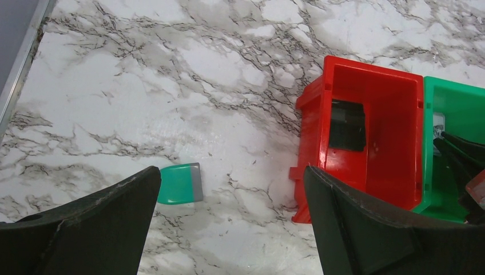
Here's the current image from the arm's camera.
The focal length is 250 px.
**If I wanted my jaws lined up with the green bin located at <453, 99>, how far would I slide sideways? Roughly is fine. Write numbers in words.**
twenty-seven centimetres right

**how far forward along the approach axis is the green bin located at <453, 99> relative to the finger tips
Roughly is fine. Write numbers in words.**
fifteen centimetres

